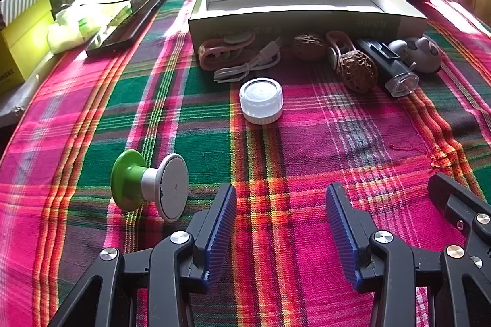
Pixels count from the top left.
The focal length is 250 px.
(1) Pulled directly away from the camera, would the phone lead the way ahead of the jar lid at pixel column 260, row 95?
Solution: yes
(2) In a horizontally mirrored copy of this shot, the phone sits on which side of the jar lid, right or left?
Solution: right
(3) If the gripper is at the image centre, which way, left or right, must it move in the image to get away from the phone?
Solution: right
